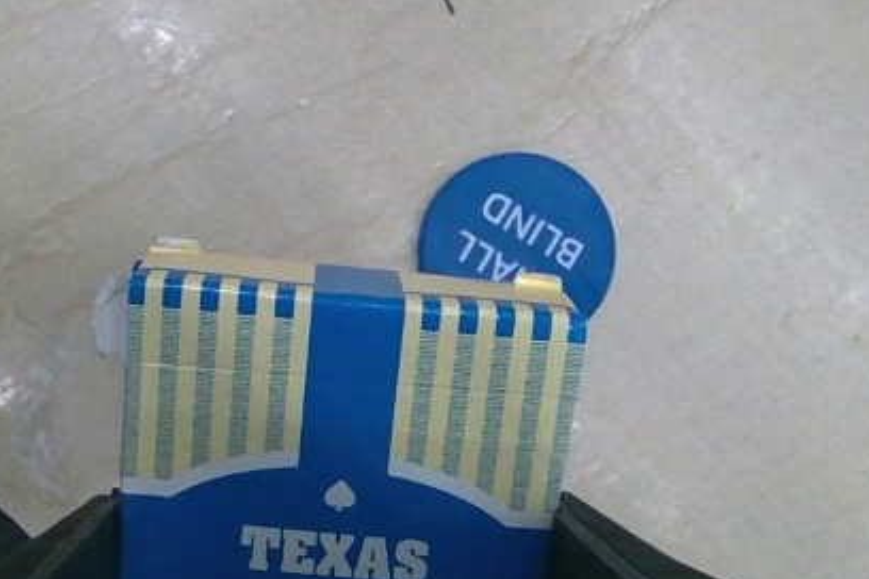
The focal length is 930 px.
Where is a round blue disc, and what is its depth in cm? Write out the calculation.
Location: (518, 218)
Edge pixels: (433, 200), (614, 248)
Apparent size = √((614 - 433)² + (248 - 200)²) = 187 px
True size ≈ 4.7 cm
Depth = focal length · true size / apparent size = 930 · 4.7 / 187 = 23.4 cm
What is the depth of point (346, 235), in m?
0.229
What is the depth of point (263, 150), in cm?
22.7
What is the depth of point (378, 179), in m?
0.229
